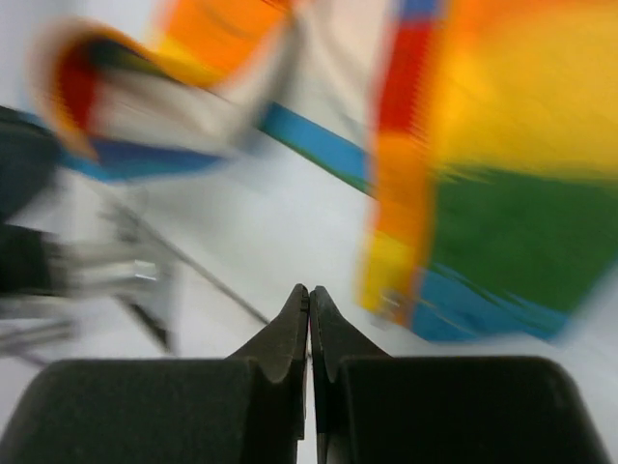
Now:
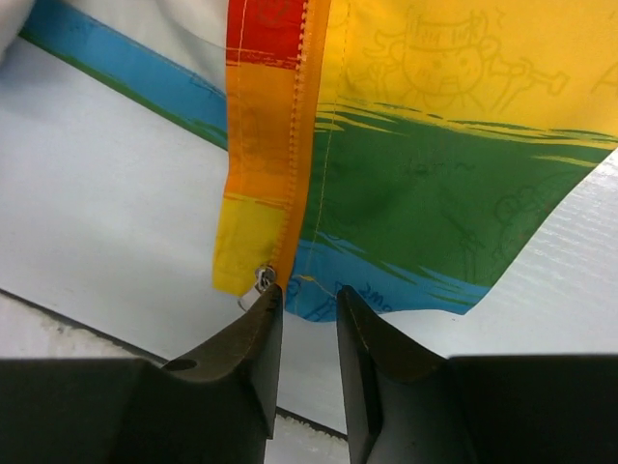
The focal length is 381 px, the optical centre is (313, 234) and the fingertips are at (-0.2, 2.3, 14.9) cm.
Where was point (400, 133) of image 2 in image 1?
[496, 182]
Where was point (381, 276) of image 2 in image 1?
[478, 301]
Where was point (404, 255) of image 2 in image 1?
[499, 285]
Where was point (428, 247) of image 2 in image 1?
[519, 278]
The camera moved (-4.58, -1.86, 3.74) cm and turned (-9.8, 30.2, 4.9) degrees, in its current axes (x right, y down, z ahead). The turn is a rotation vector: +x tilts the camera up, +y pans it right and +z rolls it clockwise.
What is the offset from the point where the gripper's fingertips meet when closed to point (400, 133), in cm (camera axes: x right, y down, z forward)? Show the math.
Match in image 1: (496, 182)
Lens distortion: small
With the camera's turn undone = (496, 182) rotated by (9.8, -30.2, -4.9) degrees = (278, 114)
Disparity in x = 278 - 400 = -122 px
Pixels from centre = 278 - 313 = -35 px
Depth = (focal length * move right - pixels from centre * move ahead) / disparity = (381 * (-4.58) - (-35) * 3.74) / (-122) = (-1744.98 - (-130.9)) / (-122) = -1614.08 / (-122) = 13.2 cm
Right of the camera = (x - centre x) * depth / focal length = (400 - 313) * 13.2 / 381 = 3.0 cm
Down from the camera = (y - centre y) * depth / focal length = (133 - 234) * 13.2 / 381 = -3.5 cm
Offset = (right, down, depth) - fingertips = (3.0, -3.5, 13.2) - (-0.2, 2.3, 14.9) = (3.2, -5.8, -1.7) cm
Between the fingers? no
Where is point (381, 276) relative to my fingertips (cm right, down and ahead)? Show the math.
Match in image 1: (478, 301)
Lens distortion: small
With the camera's turn undone = (478, 301) rotated by (9.8, -30.2, -4.9) degrees = (269, 226)
Disparity in x = 269 - 381 = -112 px
Pixels from centre = 269 - 313 = -44 px
Depth = (focal length * move right - pixels from centre * move ahead) / disparity = (381 * (-4.58) - (-44) * 3.74) / (-112) = (-1744.98 - (-164.56)) / (-112) = -1580.42 / (-112) = 14.1 cm
Right of the camera = (x - centre x) * depth / focal length = (381 - 313) * 14.1 / 381 = 2.5 cm
Down from the camera = (y - centre y) * depth / focal length = (276 - 234) * 14.1 / 381 = 1.6 cm
Offset = (right, down, depth) - fingertips = (2.5, 1.6, 14.1) - (-0.2, 2.3, 14.9) = (2.7, -0.7, -0.8) cm
Between the fingers? maybe
